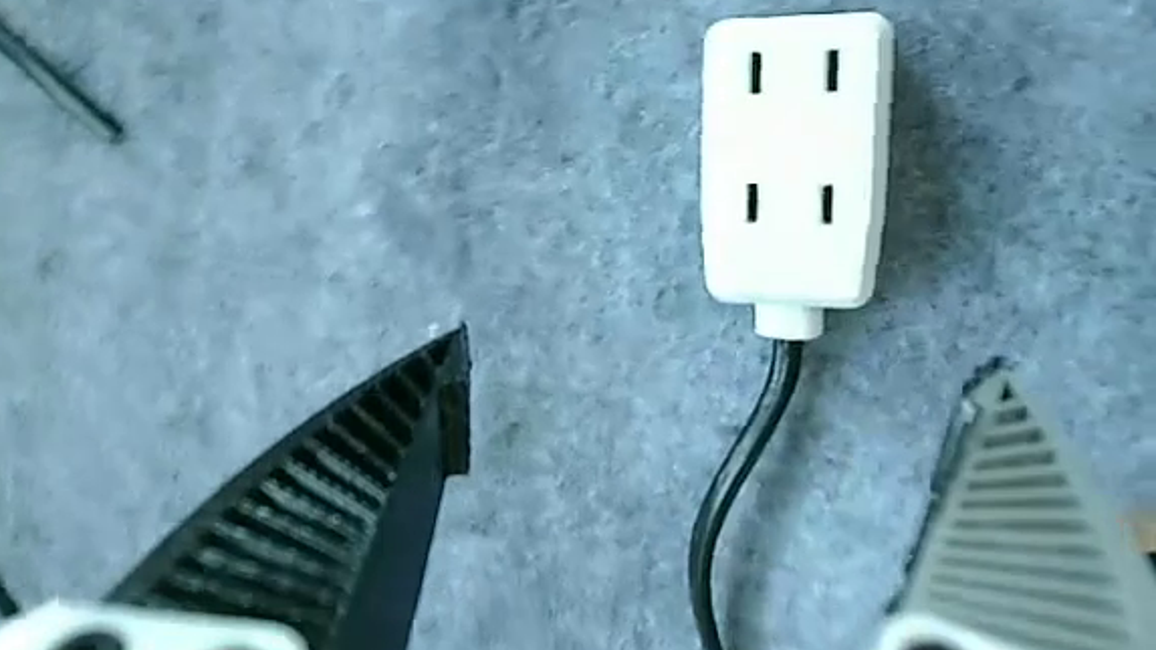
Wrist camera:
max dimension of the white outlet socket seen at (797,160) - 4.5 cm
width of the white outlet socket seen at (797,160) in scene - 2.8 cm
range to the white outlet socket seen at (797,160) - 14.0 cm
